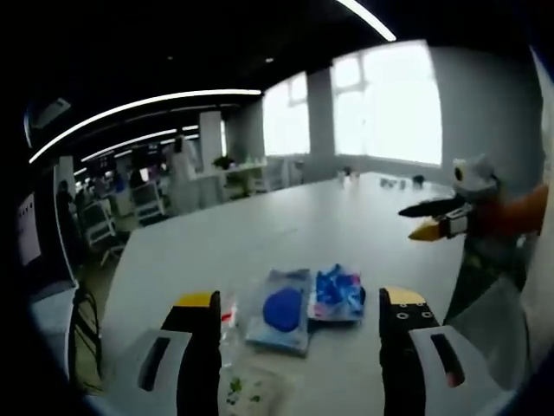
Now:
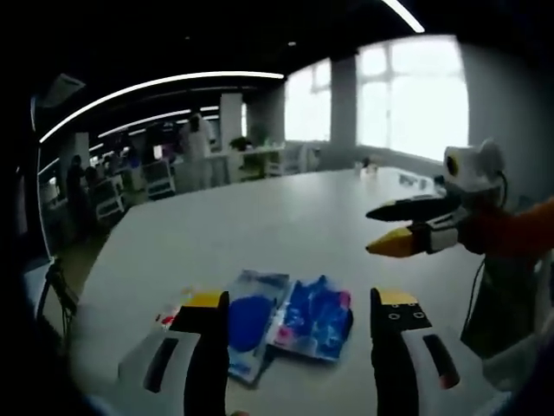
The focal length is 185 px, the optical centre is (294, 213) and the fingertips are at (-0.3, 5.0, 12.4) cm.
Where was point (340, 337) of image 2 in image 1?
[360, 305]
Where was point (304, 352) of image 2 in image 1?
[338, 318]
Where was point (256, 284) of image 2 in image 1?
[284, 280]
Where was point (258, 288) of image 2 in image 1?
[286, 282]
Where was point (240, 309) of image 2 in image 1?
[277, 300]
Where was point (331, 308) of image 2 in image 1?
[348, 287]
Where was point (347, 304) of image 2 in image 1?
[358, 284]
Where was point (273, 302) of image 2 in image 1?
[300, 291]
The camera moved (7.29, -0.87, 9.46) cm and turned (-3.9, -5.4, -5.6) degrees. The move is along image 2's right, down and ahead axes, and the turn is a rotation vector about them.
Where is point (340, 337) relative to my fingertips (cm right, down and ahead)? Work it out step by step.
In image 1: (360, 305)
Lens distortion: too large to triangulate
Estimated depth ≈ 21.1 cm
Right of the camera ≈ 6.4 cm
Down from the camera ≈ 17.3 cm
From the fingertips = (right, down, depth) - fingertips = (6.4, 17.3, 21.1) - (-0.3, 5.0, 12.4) = (6.7, 12.3, 8.7) cm
Would the fingertips close on that exact spot? no
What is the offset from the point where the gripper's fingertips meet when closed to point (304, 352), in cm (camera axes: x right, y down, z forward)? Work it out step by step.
In image 1: (338, 318)
Lens distortion: too large to triangulate
Estimated depth ≈ 18.9 cm
Right of the camera ≈ 1.2 cm
Down from the camera ≈ 17.8 cm
From the fingertips = (right, down, depth) - fingertips = (1.2, 17.8, 18.9) - (-0.3, 5.0, 12.4) = (1.5, 12.8, 6.5) cm
Would the fingertips close on that exact spot? no
